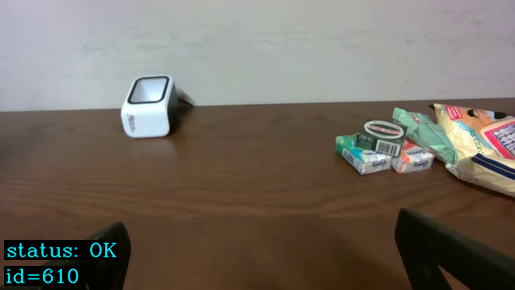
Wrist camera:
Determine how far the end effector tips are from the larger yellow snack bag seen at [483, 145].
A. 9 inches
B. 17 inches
B. 17 inches
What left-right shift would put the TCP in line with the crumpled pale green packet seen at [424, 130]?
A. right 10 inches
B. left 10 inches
A. right 10 inches
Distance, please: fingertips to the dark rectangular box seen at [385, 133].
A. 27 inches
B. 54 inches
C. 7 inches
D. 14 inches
D. 14 inches
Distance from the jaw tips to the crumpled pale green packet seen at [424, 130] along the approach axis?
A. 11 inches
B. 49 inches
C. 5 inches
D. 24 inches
A. 11 inches
